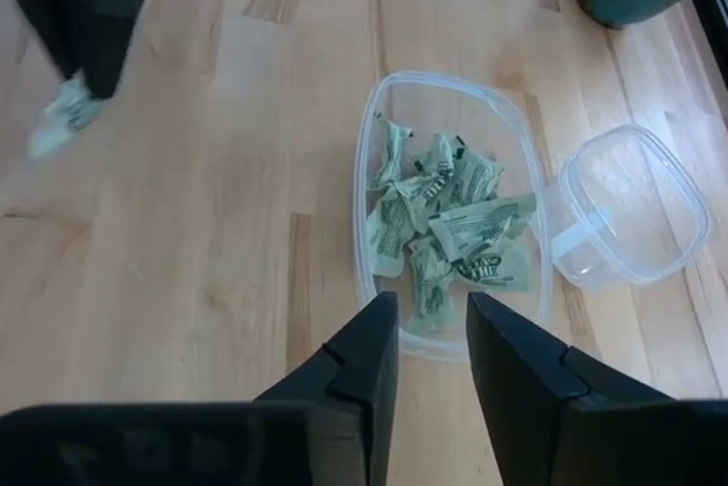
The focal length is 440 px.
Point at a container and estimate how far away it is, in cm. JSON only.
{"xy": [628, 224], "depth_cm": 30.9}
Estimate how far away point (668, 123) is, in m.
0.37
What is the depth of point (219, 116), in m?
0.24
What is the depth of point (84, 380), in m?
0.18
